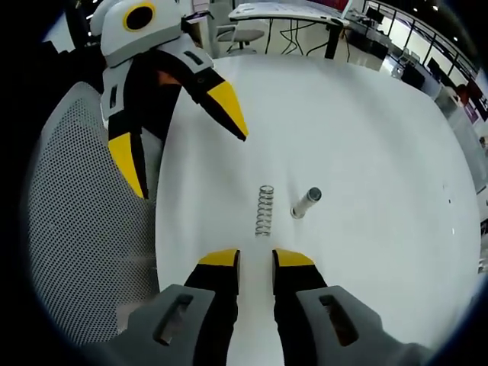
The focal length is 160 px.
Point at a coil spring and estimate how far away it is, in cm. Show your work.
Position in the image: (267, 191)
Opposite edges: (262, 236), (267, 185)
Span in pixels = √((267 − 262)² + (236 − 185)²) = 51 px
Physical span ≈ 5.7 cm
Distance from the camera = focal length × physical span ÷ span in pixels = 160 × 5.7 ÷ 51 = 17.9 cm
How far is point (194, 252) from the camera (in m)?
0.156
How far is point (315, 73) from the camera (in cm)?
29.9
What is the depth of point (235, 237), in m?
0.162
